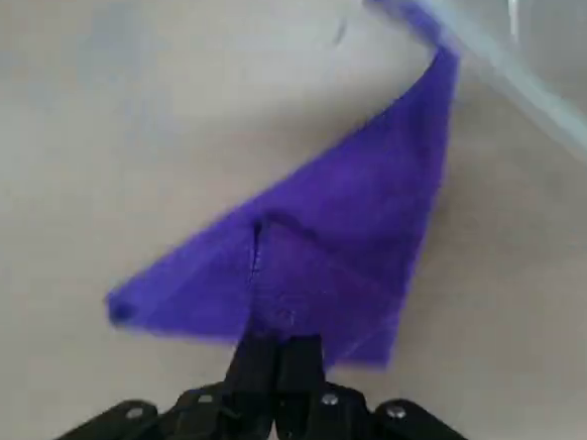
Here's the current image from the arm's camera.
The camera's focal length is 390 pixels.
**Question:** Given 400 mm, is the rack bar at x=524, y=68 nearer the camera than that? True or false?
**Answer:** True

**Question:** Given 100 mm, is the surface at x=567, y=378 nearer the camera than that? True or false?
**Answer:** False

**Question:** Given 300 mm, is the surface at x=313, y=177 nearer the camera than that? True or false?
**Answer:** True

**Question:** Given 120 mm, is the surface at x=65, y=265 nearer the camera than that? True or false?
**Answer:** False

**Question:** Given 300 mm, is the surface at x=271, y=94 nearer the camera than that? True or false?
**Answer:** True

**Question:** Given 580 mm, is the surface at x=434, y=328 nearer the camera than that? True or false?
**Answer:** True

